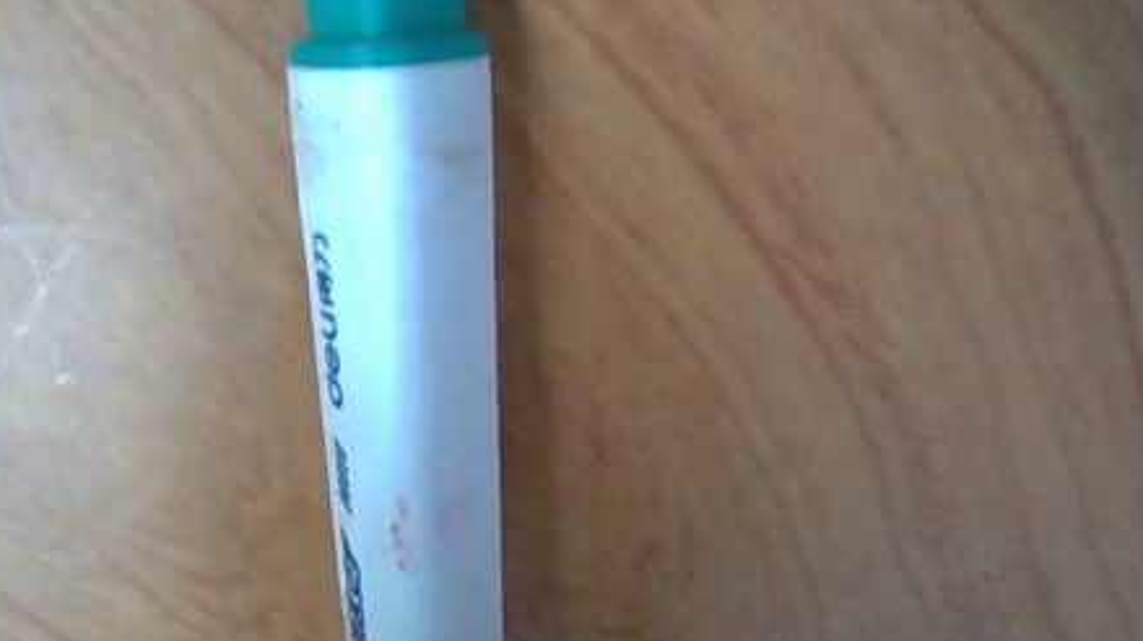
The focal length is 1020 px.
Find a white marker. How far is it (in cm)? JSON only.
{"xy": [393, 115], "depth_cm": 6.2}
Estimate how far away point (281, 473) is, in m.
0.083
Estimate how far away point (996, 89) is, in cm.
7.1
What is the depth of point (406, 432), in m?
0.070
